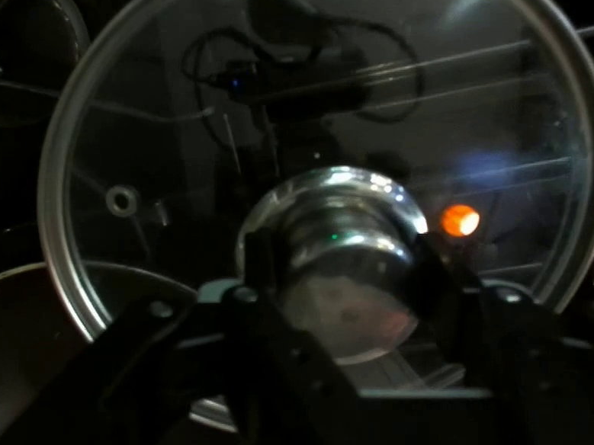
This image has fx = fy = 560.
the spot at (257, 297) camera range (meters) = 0.12
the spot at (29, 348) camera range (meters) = 0.34
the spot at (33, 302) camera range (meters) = 0.32
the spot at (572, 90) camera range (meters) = 0.20
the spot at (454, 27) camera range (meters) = 0.19
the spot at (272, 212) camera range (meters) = 0.18
